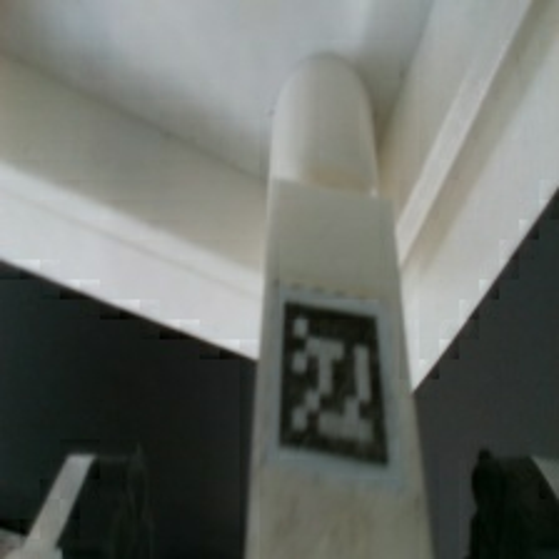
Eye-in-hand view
**Question:** How far away does the spot at <333, 310> sit from the point where this was shot, in m?
**Answer:** 0.086 m

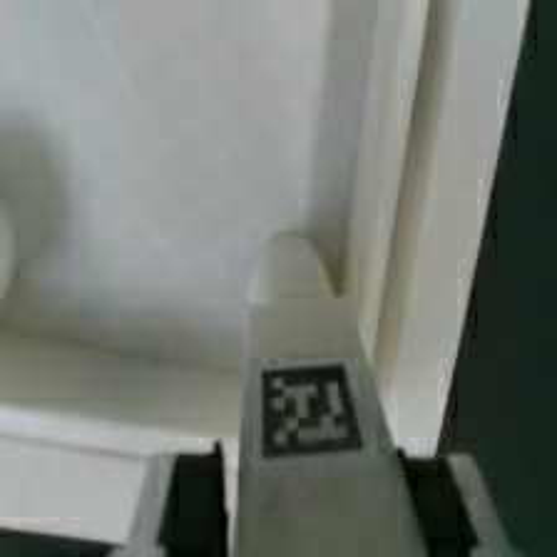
**Question:** How far away does the spot at <242, 23> sit from the point where this was shot, in m?
**Answer:** 0.132 m

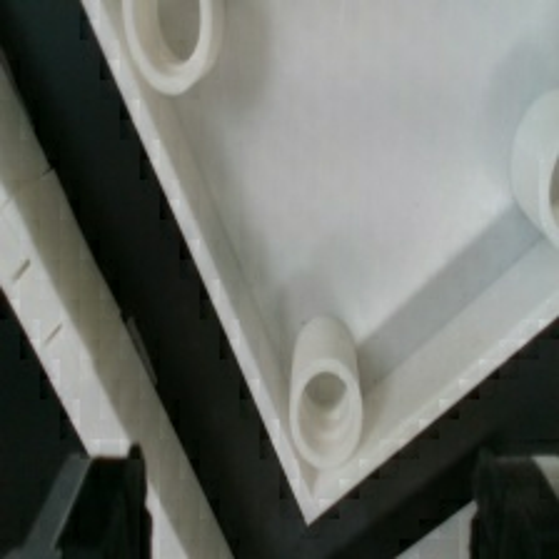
**Question:** How far away does the spot at <390, 235> sit from the point where this was shot, in m?
**Answer:** 0.184 m

